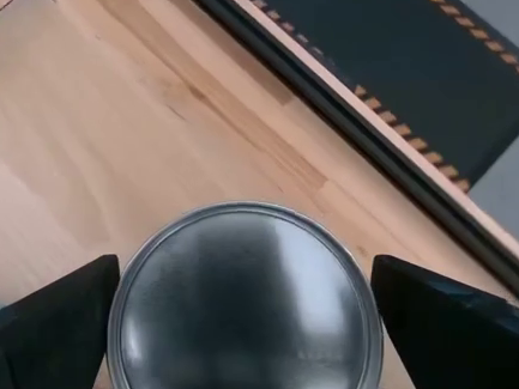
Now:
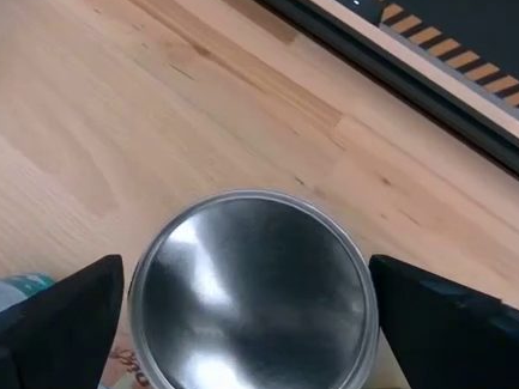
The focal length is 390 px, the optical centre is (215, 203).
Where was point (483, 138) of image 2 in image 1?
[454, 219]
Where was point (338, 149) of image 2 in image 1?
[320, 210]
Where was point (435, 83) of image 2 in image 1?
[415, 162]
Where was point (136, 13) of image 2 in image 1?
[137, 49]
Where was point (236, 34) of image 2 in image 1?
[234, 86]
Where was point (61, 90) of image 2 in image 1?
[64, 109]
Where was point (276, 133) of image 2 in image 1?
[262, 187]
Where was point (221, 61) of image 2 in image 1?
[216, 109]
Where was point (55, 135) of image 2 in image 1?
[49, 155]
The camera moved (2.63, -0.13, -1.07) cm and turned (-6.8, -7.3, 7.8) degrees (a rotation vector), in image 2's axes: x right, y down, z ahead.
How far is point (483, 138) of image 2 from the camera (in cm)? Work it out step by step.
Same point in image 1: (454, 219)
Lens distortion: small
With the camera's turn undone = (454, 219) rotated by (6.8, 7.3, -7.8) degrees = (527, 132)
Parallax in x = 527 − 483 = 44 px
Pixels from centre = 527 − 215 = 312 px
Depth = (focal length × move right − pixels from centre × move ahead) ÷ parallax = (390 × 2.63 − 312 × (-1.07)) ÷ 44 = (1025.7 − (-333.84)) ÷ 44 = 1359.54 ÷ 44 = 30.9 cm
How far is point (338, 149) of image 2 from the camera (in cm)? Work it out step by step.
Same point in image 1: (320, 210)
Lens distortion: small
With the camera's turn undone = (320, 210) rotated by (6.8, 7.3, -7.8) degrees = (373, 144)
Parallax in x = 373 − 338 = 35 px
Pixels from centre = 373 − 215 = 158 px
Depth = (focal length × move right − pixels from centre × move ahead) ÷ parallax = (390 × 2.63 − 158 × (-1.07)) ÷ 35 = (1025.7 − (-169.06)) ÷ 35 = 1194.76 ÷ 35 = 34.1 cm
